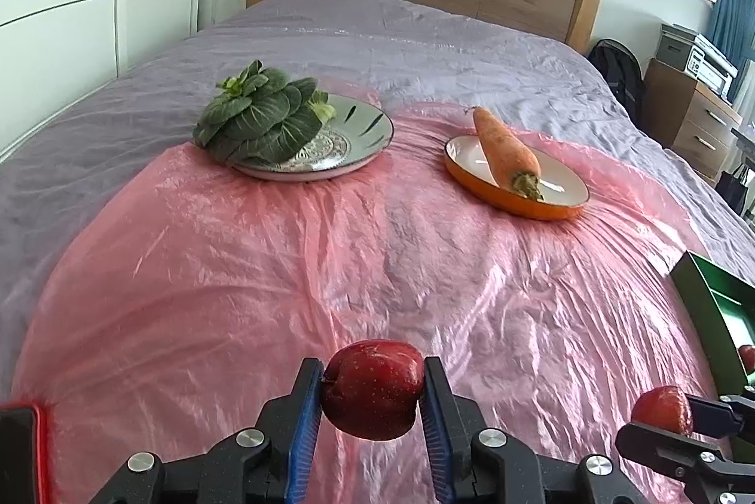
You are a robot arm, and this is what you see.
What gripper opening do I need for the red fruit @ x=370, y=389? The red fruit @ x=370, y=389: about 3.0 cm.
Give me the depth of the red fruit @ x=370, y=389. It's roughly 10.1 cm from the lens.
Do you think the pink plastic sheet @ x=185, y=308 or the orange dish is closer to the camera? Looks like the pink plastic sheet.
